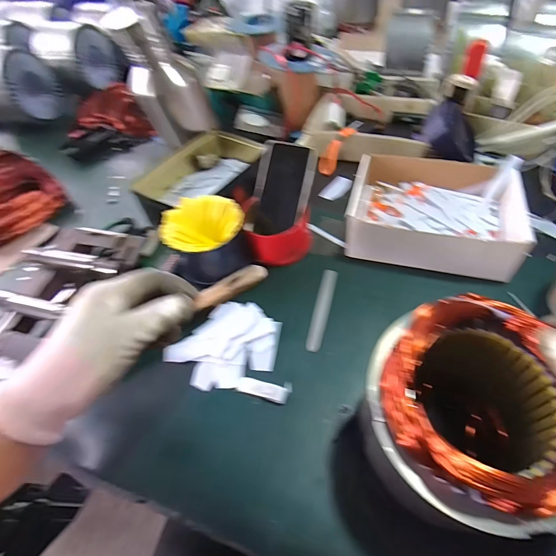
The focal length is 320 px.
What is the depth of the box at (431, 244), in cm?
50.2
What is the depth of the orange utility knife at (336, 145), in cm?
63.0
